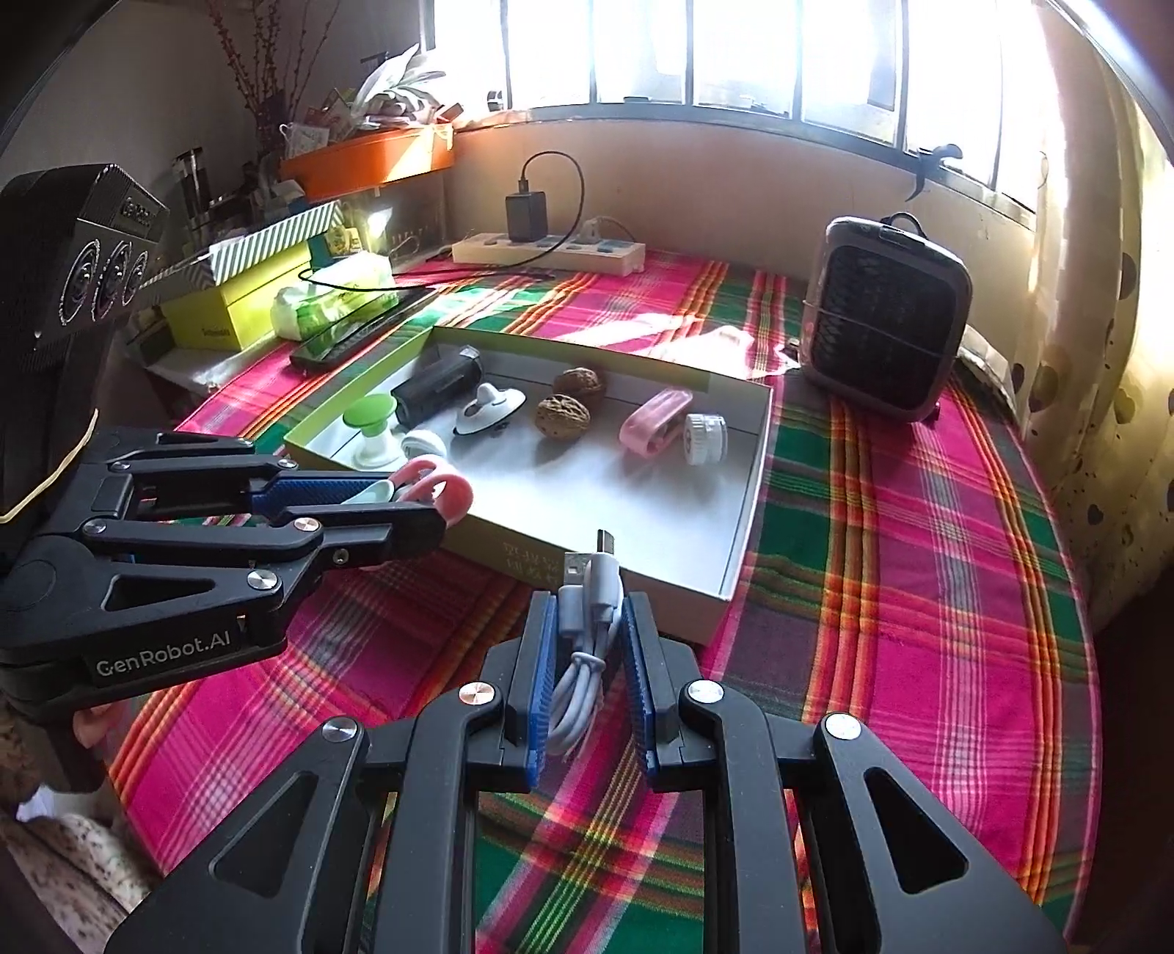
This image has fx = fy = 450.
How wide must the gripper open to fit around the walnut seen at <560, 415>?
Answer: Approx. 29 mm.
I'd like the distance from the camera to the shallow green-rimmed box seen at <679, 521>.
Answer: Approx. 212 mm.
How far back from the lens is the walnut seen at <560, 415>?
Answer: Approx. 238 mm.
